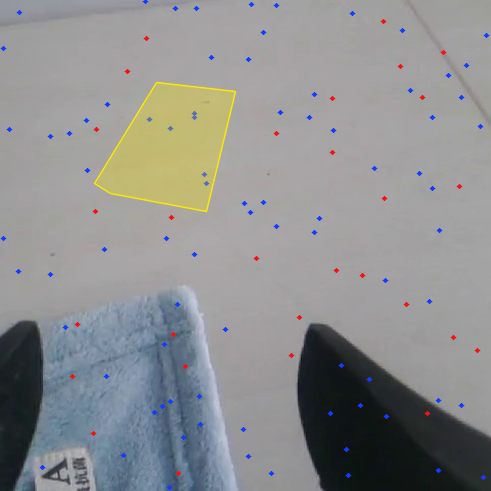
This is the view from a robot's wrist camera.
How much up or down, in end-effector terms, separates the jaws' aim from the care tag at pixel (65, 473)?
Down 3.3 in.
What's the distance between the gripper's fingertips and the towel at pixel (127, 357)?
3.9 in.
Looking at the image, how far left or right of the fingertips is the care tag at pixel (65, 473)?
Left 1.6 in.
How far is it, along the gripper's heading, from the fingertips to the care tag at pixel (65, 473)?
1.8 in.
